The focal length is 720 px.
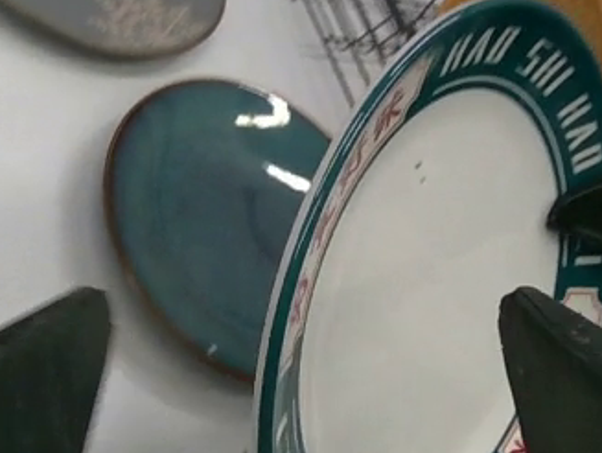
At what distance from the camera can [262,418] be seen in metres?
0.16

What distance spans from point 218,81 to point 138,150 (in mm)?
87

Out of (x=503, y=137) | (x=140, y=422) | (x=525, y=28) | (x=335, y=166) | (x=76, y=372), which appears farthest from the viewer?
(x=140, y=422)

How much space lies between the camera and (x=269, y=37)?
0.58 metres

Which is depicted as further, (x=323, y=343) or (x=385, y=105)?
(x=323, y=343)

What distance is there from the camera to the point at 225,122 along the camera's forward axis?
48.2cm

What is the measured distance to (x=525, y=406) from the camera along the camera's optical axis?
0.13 meters

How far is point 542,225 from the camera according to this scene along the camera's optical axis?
274 millimetres

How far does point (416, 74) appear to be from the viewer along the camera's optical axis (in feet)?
0.61

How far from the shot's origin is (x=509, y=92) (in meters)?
0.23

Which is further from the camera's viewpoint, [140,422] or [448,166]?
[140,422]

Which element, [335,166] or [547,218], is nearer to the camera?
[335,166]

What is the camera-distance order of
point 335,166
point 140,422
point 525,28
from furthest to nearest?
point 140,422, point 525,28, point 335,166

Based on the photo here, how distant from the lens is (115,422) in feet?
1.21

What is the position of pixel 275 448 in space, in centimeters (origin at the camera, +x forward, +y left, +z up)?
(16.4, 0.6, -5.0)

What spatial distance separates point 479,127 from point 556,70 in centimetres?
3.7

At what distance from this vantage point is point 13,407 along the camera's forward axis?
4.19 inches

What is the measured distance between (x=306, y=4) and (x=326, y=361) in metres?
0.49

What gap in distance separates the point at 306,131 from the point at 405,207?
0.31 m

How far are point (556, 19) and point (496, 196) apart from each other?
6.3 cm

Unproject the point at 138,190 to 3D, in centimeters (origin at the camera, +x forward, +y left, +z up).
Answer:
(41.4, 9.2, 2.1)

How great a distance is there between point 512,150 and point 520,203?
2.4 cm

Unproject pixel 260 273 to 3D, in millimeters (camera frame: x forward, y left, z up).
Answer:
(459, 25, -30)
